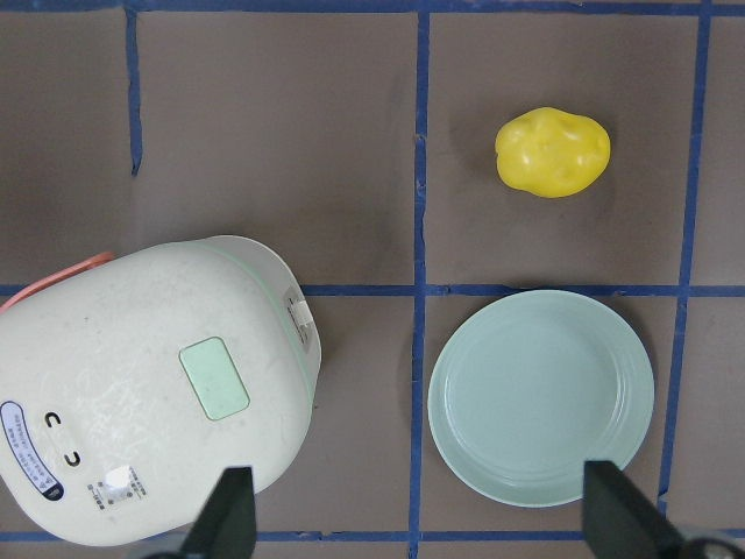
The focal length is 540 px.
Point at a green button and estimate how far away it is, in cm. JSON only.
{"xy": [211, 369], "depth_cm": 30.1}
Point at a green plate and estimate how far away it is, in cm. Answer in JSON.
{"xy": [541, 387], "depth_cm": 49.7}
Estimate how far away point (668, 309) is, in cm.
49.4
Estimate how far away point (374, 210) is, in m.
0.477
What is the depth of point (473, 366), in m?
0.490
